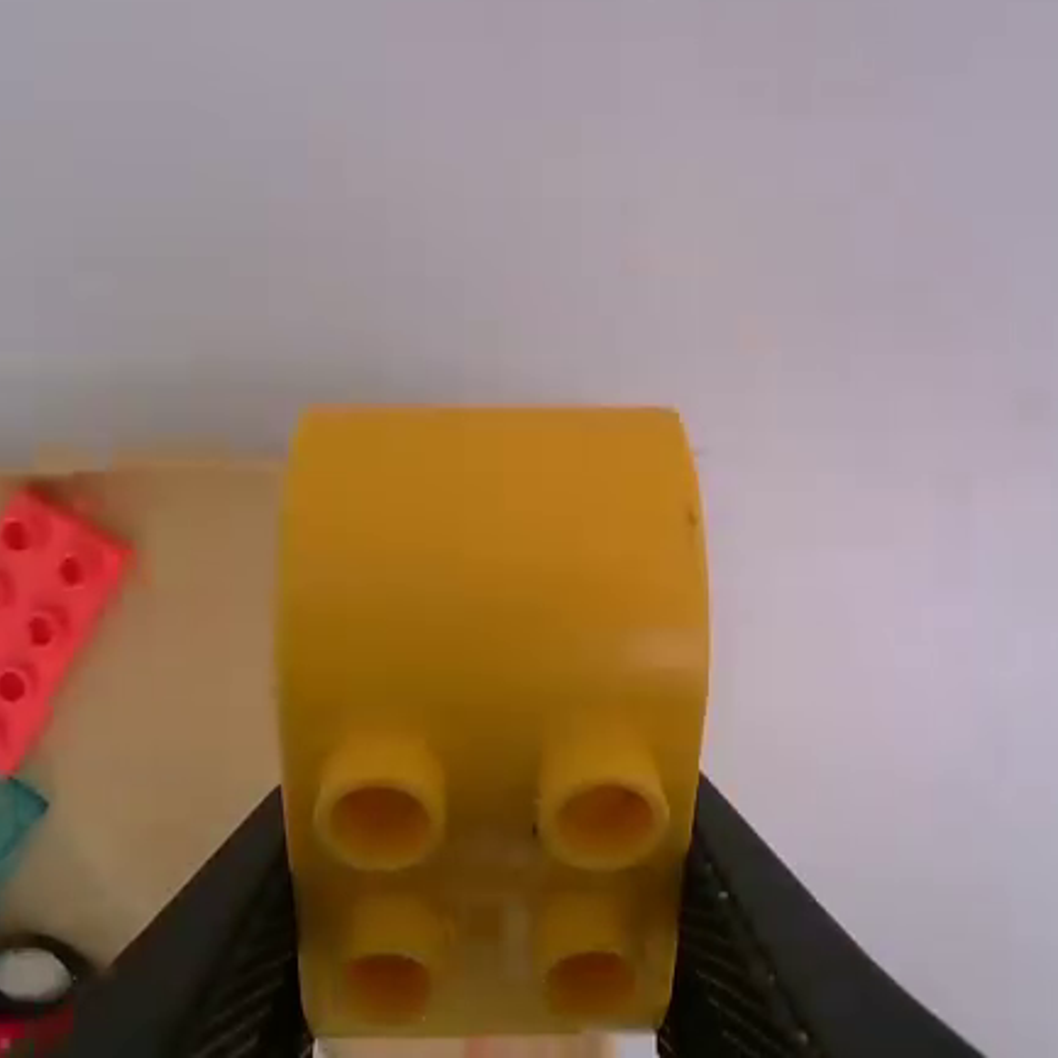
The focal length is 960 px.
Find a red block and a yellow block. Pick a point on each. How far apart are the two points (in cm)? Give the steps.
Red block: at (50, 575), depth ≈ 22.0 cm
Yellow block: at (494, 648), depth ≈ 6.9 cm
Offset across the image ≈ 10.2 cm
Depth offset = 22.0 - 6.9 = 15.1 cm
Total distance = √(offset across the image² + depth offset²) = √(10.2² + 15.1²) = 18.2 cm
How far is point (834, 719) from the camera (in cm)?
21.9
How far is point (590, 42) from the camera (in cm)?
21.7
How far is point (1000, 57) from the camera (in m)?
0.208
